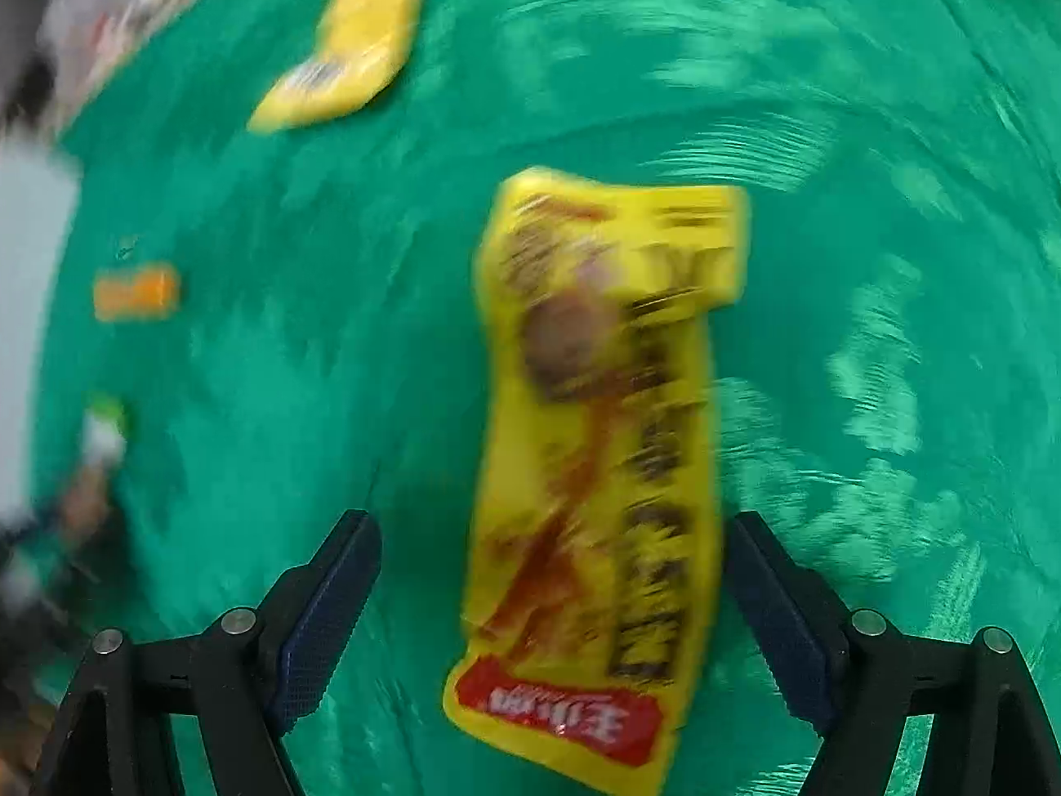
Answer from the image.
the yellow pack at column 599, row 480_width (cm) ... 6
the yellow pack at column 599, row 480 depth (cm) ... 13
